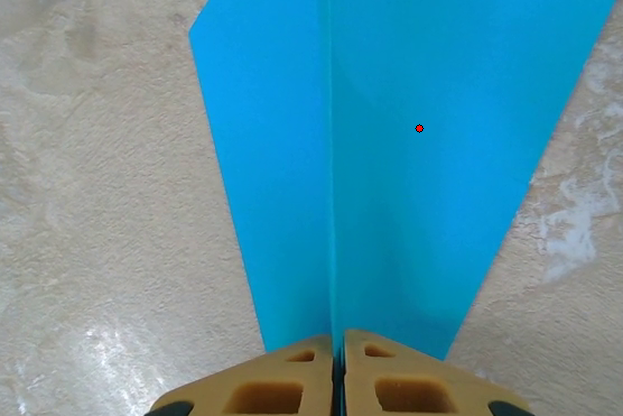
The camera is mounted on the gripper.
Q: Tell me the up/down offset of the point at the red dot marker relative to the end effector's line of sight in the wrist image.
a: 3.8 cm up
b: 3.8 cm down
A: a
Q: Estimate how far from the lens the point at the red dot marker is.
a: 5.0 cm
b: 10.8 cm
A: b
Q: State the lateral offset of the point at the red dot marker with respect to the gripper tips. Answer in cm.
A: 1.9 cm to the right
